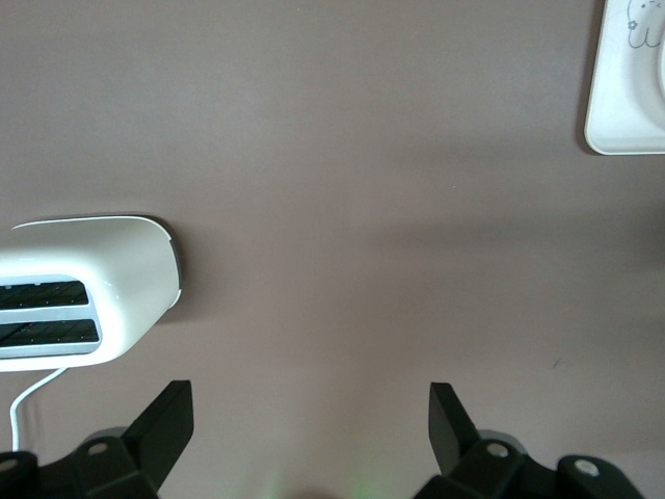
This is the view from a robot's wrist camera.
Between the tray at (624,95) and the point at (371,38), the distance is 31.6 cm.
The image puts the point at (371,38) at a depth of 46.9 cm.
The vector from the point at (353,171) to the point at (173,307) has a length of 31.8 cm.
